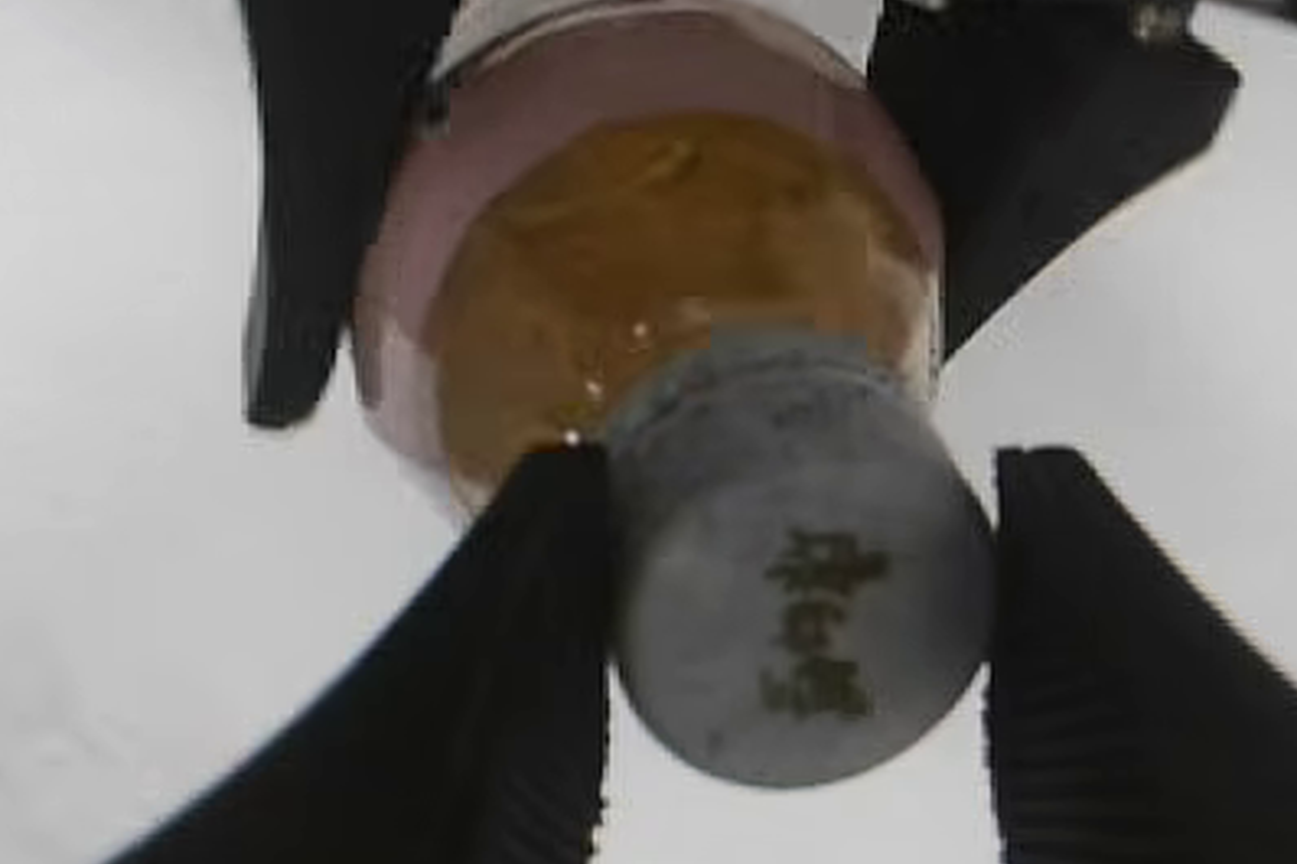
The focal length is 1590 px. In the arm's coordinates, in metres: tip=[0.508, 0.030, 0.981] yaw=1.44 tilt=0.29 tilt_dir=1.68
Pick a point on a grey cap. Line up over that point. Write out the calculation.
Grey cap: pixel (809, 608)
Where the gripper would land: (807, 571)
Offset right in the image ≈ -0.004 m
Offset up in the image ≈ 0.006 m, ignoring height (the point only appears below the landing spot because of the viewpoint)
Image right, in the arm's axes = (cos(yaw), sin(yaw)) = (cos(1.44), sin(1.44)) = (0.130, 0.991)
Image up, in the arm's axes = (-sin(yaw), cos(yaw)) = (-0.991, 0.130)
Move = offset right × image right + offset up × image up = -0.004 × (0.130, 0.991) + 0.006 × (-0.991, 0.130) = (-0.006, -0.003) m
New position = tip + move = (0.508, 0.030) + (-0.006, -0.003) = (0.502, 0.027) m
Length of the move = √((-0.006)² + (-0.003)²) = 0.007 m
Lined up to begin with (within 0.02 m)? 0.007 < 0.02, so yes
